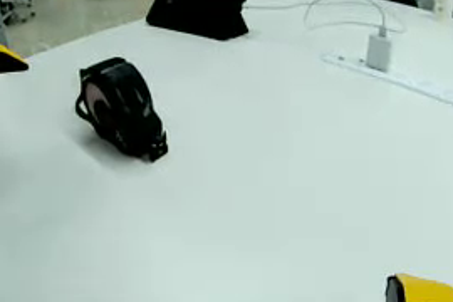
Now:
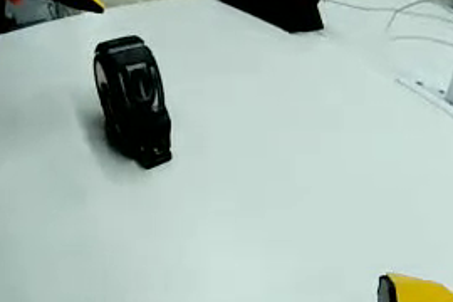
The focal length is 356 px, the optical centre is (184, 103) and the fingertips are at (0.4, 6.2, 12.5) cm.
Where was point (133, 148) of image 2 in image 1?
[136, 147]
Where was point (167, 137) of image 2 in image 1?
[160, 134]
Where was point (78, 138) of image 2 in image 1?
[79, 153]
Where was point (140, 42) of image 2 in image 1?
[122, 61]
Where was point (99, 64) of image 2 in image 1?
[93, 85]
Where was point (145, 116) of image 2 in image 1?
[140, 120]
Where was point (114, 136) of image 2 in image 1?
[116, 142]
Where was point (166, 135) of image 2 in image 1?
[160, 132]
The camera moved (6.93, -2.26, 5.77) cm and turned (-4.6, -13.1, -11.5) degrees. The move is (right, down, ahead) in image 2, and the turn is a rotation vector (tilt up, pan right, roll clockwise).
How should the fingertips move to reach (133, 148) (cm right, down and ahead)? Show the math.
Same point in image 1: (136, 147)
Lens distortion: small
With the camera's turn undone = (136, 147) rotated by (4.6, 13.1, 11.5) degrees = (212, 116)
Shift in x = 212 - 133 = 79 px
Pixels from centre = 212 - 184 = 28 px
Depth = (focal length * move right - pixels from centre * move ahead) / shift = (356 * 6.93 - 28 * 5.77) / 79 = (2467.08 - 161.56) / 79 = 2305.52 / 79 = 29.2 cm
Right of the camera = (x - centre x) * depth / focal length = (133 - 184) * 29.2 / 356 = -4.2 cm
Down from the camera = (y - centre y) * depth / focal length = (148 - 103) * 29.2 / 356 = 3.7 cm
From the fingertips = (right, down, depth) - fingertips = (-4.2, 3.7, 29.2) - (0.4, 6.2, 12.5) = (-4.6, -2.5, 16.7) cm
Would closing now pinch that exact spot? no
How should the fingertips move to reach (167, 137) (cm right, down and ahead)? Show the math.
Same point in image 1: (160, 134)
Lens distortion: small
With the camera's turn undone = (160, 134) rotated by (4.6, 13.1, 11.5) degrees = (238, 108)
Shift in x = 238 - 167 = 71 px
Pixels from centre = 238 - 184 = 54 px
Depth = (focal length * move right - pixels from centre * move ahead) / shift = (356 * 6.93 - 54 * 5.77) / 71 = (2467.08 - 311.58) / 71 = 2155.5 / 71 = 30.4 cm
Right of the camera = (x - centre x) * depth / focal length = (167 - 184) * 30.4 / 356 = -1.5 cm
Down from the camera = (y - centre y) * depth / focal length = (137 - 103) * 30.4 / 356 = 2.9 cm
From the fingertips = (right, down, depth) - fingertips = (-1.5, 2.9, 30.4) - (0.4, 6.2, 12.5) = (-1.9, -3.3, 17.9) cm
Would closing now pinch that exact spot? no
